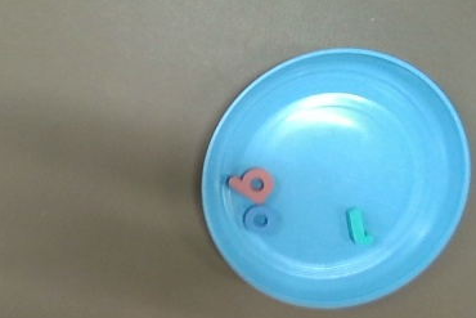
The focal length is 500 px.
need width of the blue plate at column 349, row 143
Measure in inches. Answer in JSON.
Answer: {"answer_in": 7.8}
